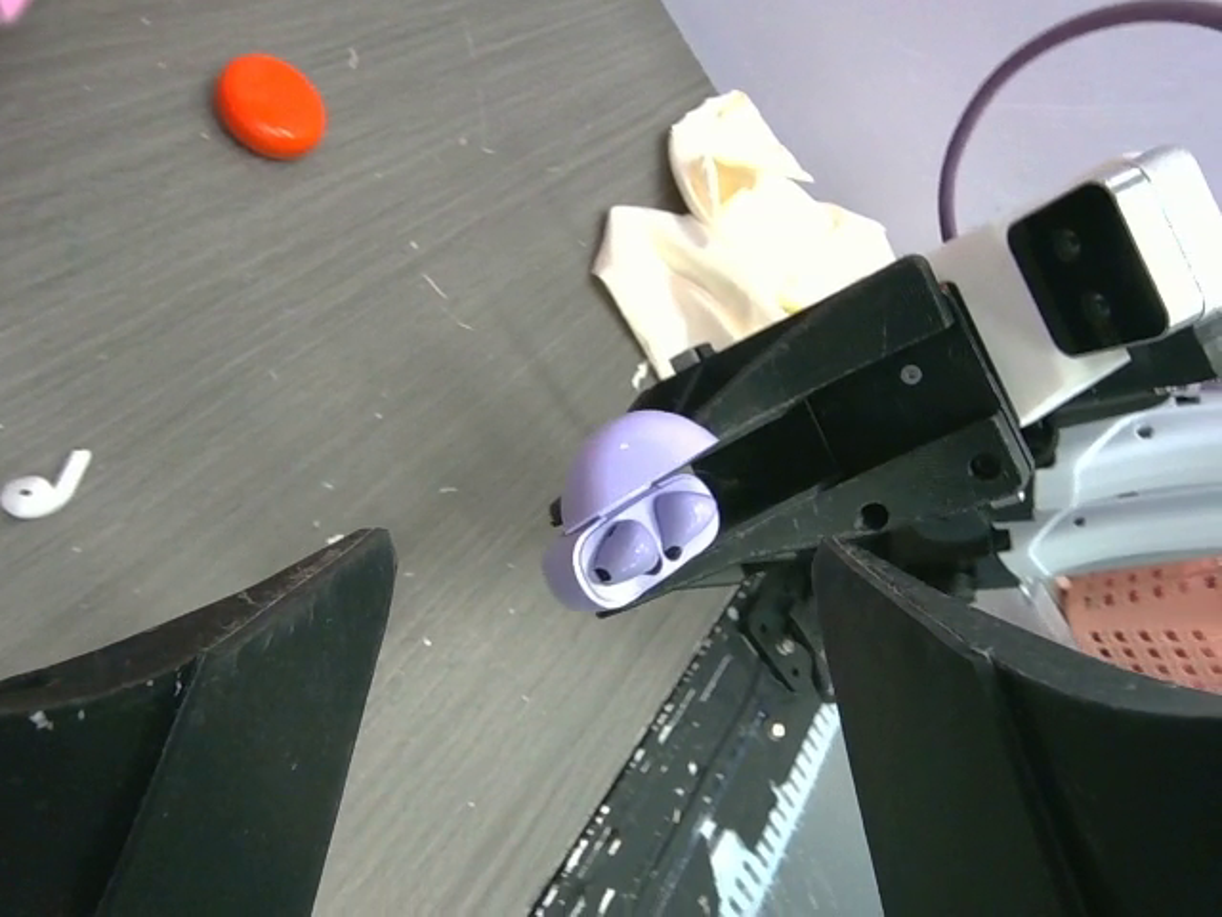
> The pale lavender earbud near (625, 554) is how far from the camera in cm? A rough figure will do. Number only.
17
